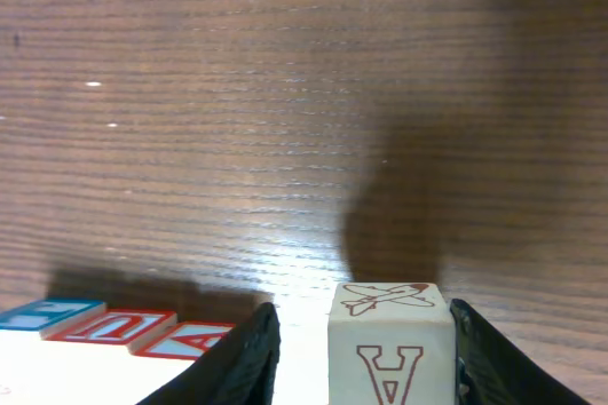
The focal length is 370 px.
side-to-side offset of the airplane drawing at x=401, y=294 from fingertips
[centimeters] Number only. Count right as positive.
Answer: +1.3
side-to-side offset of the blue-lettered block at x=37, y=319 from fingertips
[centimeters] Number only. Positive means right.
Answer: -11.0
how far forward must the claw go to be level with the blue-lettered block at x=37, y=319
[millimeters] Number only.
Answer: 25
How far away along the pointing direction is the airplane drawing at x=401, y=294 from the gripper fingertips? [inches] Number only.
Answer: 0.4
